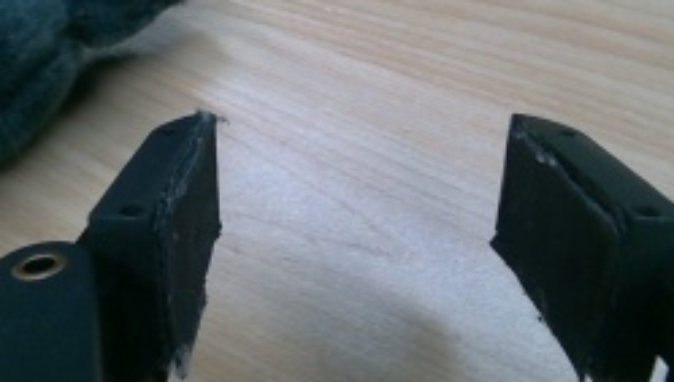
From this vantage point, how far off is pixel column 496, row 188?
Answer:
14.4 cm.
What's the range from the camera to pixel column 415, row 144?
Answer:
14.8 cm.
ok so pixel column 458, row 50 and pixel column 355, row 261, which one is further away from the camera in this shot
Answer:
Pixel column 458, row 50.
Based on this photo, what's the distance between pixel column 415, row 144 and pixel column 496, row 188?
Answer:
2.2 cm.
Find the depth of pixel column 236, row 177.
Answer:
14.1 cm.
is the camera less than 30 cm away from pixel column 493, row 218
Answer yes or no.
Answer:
Yes.
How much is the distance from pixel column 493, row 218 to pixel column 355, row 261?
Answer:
3.5 cm.
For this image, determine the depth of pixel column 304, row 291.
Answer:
12.9 cm.
